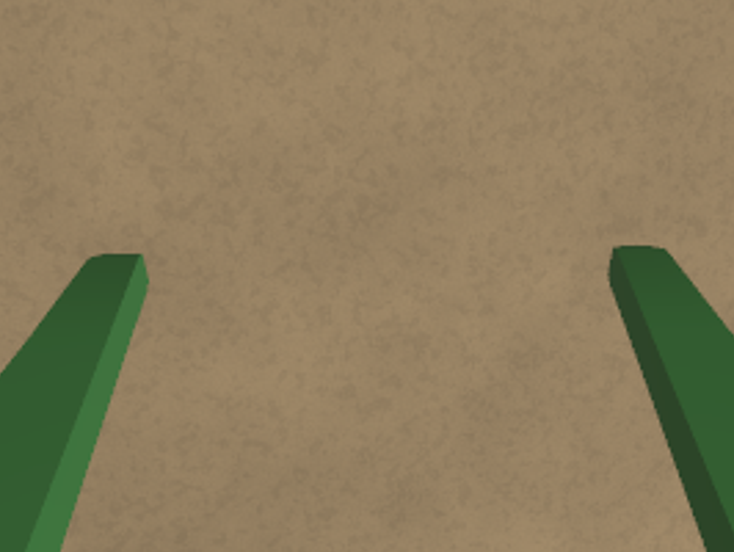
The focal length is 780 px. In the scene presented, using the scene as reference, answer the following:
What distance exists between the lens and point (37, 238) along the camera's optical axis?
0.16 m

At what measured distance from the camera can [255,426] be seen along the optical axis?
0.18 metres

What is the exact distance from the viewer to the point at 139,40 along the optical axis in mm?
150

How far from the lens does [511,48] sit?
16.3 centimetres

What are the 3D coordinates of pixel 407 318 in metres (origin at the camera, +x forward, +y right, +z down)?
(0.181, 0.009, 0.009)

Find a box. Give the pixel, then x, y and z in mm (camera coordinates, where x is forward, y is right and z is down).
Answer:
[255,92], at (158, -23, -38)

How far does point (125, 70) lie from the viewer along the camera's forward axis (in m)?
0.15

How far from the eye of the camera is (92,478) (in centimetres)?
18.2

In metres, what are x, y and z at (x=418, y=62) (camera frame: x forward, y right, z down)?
(0.161, 0.011, -0.045)

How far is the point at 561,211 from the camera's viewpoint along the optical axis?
17.9cm

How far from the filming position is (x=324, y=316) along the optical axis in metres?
0.18
